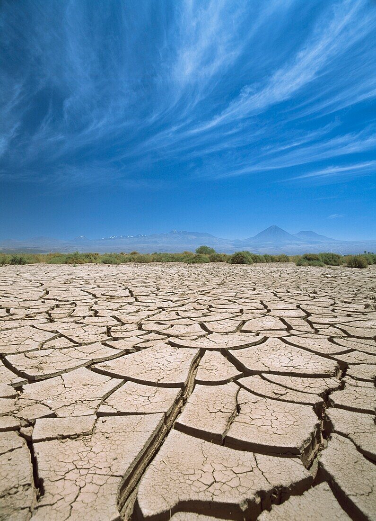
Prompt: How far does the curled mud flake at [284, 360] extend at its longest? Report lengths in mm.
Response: About 400 mm

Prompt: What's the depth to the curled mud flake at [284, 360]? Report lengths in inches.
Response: About 43.7 in

